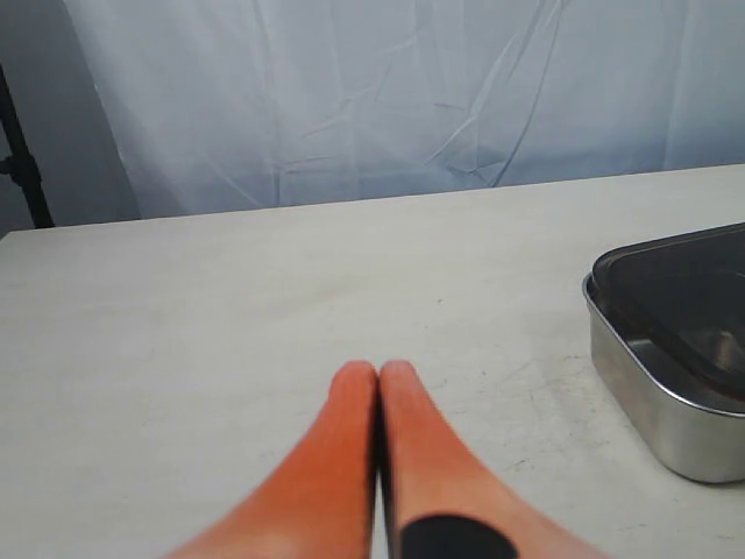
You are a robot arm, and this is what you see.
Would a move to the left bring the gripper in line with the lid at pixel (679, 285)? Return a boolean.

false

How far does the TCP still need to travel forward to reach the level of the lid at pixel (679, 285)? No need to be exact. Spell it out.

twenty-three centimetres

